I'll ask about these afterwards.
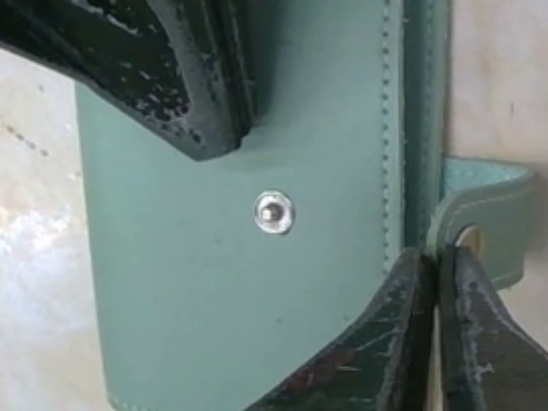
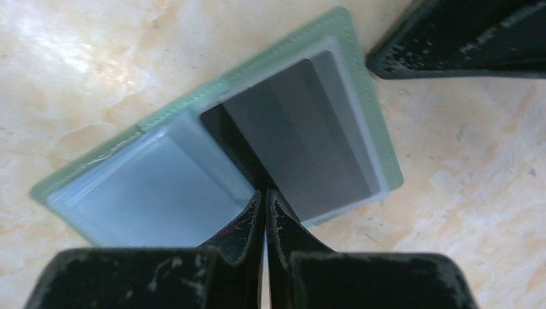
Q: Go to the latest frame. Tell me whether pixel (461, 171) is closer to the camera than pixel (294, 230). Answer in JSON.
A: {"value": false}
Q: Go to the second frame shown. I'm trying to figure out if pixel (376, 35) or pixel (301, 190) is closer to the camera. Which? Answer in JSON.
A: {"value": "pixel (376, 35)"}
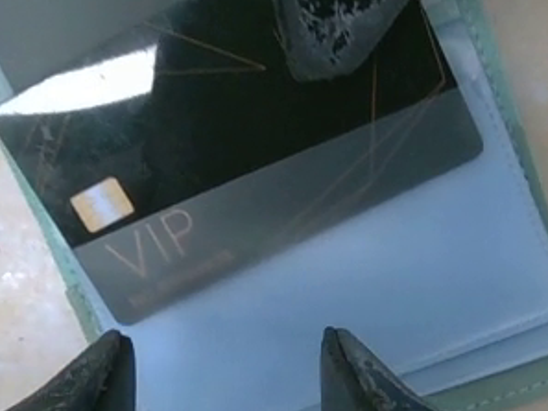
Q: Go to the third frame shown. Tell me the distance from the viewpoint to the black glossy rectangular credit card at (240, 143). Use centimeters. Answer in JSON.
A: {"value_cm": 16.3}
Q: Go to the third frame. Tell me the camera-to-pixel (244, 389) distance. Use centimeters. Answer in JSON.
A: {"value_cm": 17.1}
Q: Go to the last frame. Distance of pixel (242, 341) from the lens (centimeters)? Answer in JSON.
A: {"value_cm": 16.9}
